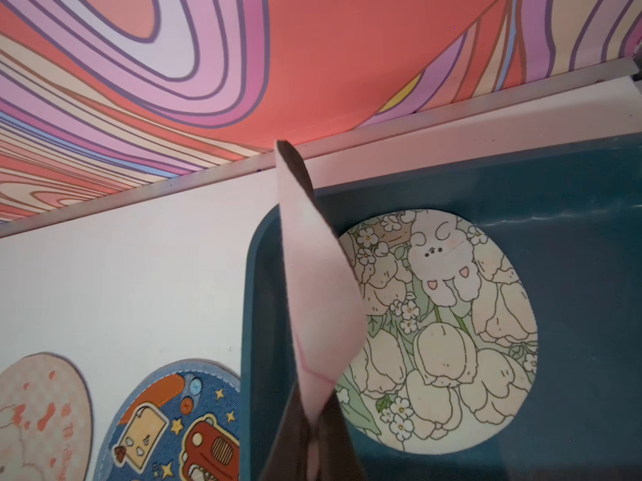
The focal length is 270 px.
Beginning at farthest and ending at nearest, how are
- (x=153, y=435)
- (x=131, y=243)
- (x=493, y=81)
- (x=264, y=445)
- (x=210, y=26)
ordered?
(x=131, y=243) > (x=493, y=81) > (x=153, y=435) > (x=210, y=26) > (x=264, y=445)

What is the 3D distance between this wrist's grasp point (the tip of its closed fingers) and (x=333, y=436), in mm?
28

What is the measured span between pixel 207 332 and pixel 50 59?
25.8 cm

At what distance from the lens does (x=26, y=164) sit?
314mm

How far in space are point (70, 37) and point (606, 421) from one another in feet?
1.557

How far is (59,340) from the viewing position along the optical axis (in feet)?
0.986

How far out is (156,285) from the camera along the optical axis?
0.298 m

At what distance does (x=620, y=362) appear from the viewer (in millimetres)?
194

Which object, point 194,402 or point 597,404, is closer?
point 597,404

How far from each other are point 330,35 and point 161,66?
5.98 inches

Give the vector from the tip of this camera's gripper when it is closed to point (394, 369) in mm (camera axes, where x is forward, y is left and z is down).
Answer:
(120, -59, 45)

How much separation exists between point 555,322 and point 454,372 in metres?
0.087

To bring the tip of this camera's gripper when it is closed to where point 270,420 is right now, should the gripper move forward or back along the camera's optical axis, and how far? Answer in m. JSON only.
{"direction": "forward", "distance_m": 0.101}

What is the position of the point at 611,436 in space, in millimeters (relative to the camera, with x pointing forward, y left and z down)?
(184, -194, 122)

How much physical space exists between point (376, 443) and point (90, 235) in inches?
15.42

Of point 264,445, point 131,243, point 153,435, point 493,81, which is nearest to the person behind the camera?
point 264,445

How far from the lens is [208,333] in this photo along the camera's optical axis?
268 millimetres

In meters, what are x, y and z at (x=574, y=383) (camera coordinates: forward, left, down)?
(0.196, -0.182, 0.095)

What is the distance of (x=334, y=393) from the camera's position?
0.272 ft

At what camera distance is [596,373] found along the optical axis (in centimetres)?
19.5

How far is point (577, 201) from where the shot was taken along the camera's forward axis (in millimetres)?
220

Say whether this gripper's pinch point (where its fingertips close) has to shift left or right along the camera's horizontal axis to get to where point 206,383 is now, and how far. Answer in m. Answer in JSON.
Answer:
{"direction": "left", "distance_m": 0.106}

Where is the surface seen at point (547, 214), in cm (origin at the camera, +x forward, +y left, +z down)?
(22.9, -19.0, -2.0)

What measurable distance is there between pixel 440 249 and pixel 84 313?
0.387m

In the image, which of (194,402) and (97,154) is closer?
(194,402)

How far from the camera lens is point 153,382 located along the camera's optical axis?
26.3 cm

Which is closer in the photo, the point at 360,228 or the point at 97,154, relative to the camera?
the point at 360,228
